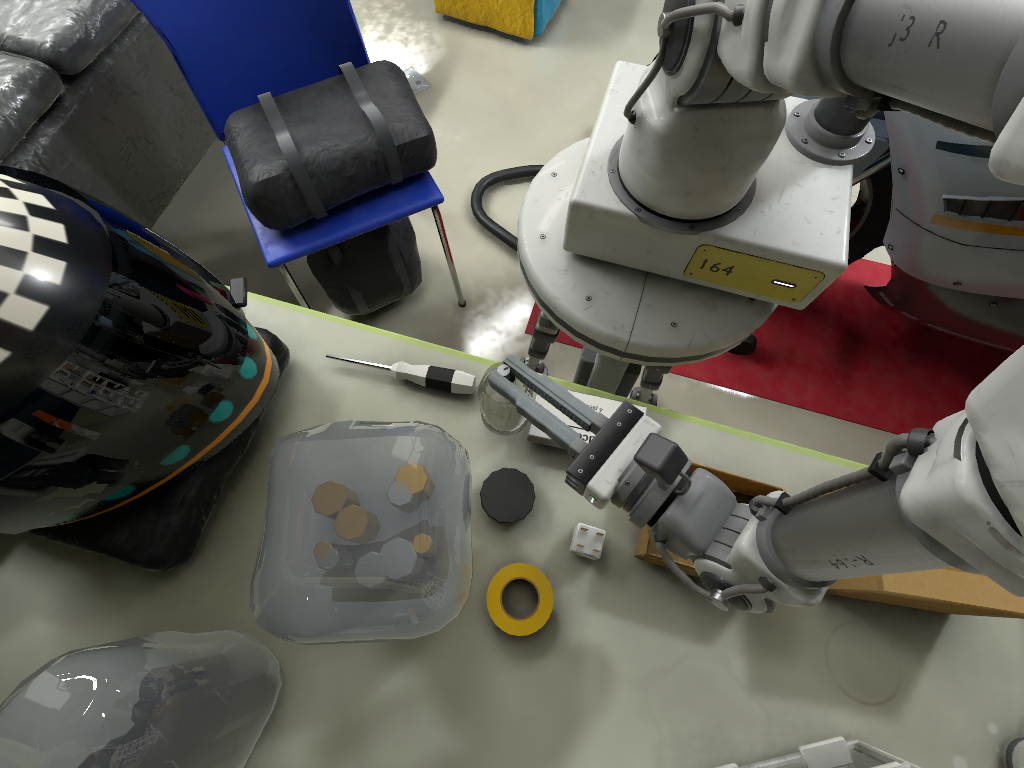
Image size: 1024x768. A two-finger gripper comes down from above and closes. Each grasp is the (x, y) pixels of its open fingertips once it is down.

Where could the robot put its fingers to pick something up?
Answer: [[395, 390], [406, 358]]

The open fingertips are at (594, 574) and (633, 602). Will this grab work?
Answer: No

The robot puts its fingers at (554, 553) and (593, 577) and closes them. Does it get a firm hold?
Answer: No

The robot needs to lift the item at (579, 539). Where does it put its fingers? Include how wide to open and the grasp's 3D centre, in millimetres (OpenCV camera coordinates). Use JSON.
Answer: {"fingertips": [[562, 534], [610, 549]], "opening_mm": 50, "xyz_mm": [75, 160, 500]}

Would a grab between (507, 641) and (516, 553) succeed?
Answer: Yes

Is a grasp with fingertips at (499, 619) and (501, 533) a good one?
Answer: No

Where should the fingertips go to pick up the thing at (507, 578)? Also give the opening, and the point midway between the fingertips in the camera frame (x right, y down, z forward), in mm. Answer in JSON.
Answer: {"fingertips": [[488, 633], [548, 564]], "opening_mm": 85, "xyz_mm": [7, 209, 483]}

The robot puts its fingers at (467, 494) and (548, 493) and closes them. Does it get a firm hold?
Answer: Yes

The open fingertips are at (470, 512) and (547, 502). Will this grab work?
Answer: Yes

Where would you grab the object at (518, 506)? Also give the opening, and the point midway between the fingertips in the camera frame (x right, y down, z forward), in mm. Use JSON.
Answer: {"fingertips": [[472, 497], [543, 497]], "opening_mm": 75, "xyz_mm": [-4, 120, 520]}

